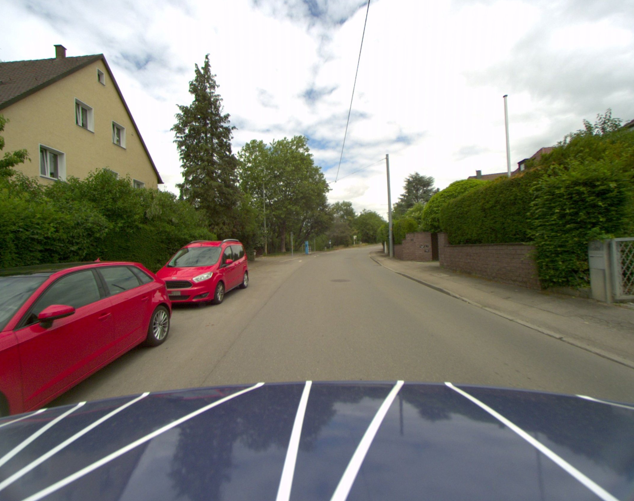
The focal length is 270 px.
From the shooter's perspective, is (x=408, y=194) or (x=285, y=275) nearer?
(x=285, y=275)

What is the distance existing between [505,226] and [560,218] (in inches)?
89.4

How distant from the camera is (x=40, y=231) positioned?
573 cm

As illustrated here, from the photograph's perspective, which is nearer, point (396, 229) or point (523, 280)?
point (523, 280)

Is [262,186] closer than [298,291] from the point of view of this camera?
No

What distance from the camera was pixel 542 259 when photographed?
22.4 feet

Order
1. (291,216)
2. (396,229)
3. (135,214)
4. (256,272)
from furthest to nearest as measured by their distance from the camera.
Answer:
(291,216) > (396,229) > (256,272) > (135,214)

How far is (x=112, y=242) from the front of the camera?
25.4ft

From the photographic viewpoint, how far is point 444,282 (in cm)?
1049

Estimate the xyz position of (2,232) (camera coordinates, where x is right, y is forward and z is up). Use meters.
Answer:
(-5.97, 4.94, 0.34)

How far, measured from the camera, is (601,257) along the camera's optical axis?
221 inches

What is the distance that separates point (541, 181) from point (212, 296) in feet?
29.4

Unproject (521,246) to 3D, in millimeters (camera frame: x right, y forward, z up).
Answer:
(6024, 8220, 141)

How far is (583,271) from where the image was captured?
235 inches

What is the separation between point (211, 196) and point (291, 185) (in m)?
14.9

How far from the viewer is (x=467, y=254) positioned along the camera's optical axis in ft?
35.4

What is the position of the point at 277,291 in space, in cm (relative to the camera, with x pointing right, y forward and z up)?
(-140, 950, -144)

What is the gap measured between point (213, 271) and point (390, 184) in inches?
789

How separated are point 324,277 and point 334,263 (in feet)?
26.9

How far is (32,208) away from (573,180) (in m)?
12.7

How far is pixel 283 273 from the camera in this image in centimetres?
1531

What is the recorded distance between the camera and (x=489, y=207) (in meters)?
9.36

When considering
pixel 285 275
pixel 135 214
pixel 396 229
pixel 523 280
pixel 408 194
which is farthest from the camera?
pixel 408 194
